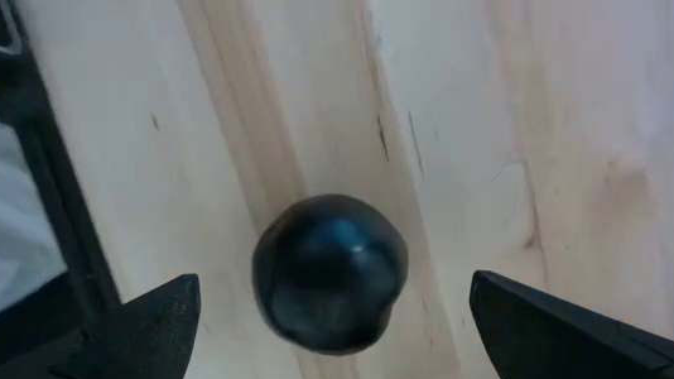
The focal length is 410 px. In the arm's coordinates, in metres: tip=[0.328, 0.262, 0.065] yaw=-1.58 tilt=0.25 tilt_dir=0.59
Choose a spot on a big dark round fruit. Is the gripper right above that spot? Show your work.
Big dark round fruit: at (330, 257)
Where the gripper would land: (350, 271)
Gap right in the picture ≈ -0.007 m
Gap up in the picture ≈ 0.004 m
Picture right, in the arm's axes = (cos(yaw), sin(yaw)) = (cos(-1.58), sin(-1.58)) = (-0.009, -1.000)
Picture up, in the arm's axes = (-sin(yaw), cos(yaw)) = (1.000, -0.009)
Move = gap right * picture right + gap up * picture up = -0.007 * (-0.009, -1.000) + 0.004 * (1.000, -0.009) = (0.004, 0.007) m
Goal = tip + move = (0.328, 0.262) + (0.004, 0.007) = (0.332, 0.269) m
Length of the move = sqrt(0.004^2 + 0.007^2) = 0.008 m
Lined up (within 0.02 m)? 0.008 < 0.02, so yes
